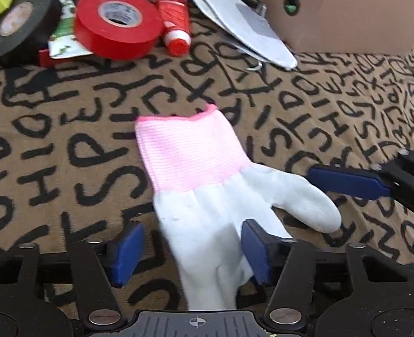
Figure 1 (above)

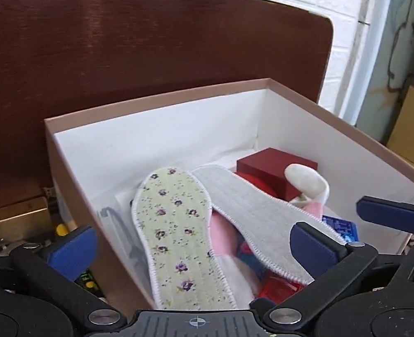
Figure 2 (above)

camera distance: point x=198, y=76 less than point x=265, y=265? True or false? false
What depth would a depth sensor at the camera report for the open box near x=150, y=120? 0.321m
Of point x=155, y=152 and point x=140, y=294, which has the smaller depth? point x=140, y=294
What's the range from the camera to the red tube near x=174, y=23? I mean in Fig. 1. 0.271m
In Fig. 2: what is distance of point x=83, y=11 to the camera 0.232m
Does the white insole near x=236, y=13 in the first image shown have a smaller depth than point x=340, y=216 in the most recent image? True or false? true
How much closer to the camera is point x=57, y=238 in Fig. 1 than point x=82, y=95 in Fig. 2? 0.122m
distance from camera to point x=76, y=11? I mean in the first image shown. 0.200m
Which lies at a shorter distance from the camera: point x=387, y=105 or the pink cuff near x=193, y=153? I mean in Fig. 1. the pink cuff near x=193, y=153
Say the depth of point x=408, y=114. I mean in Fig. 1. 0.341m
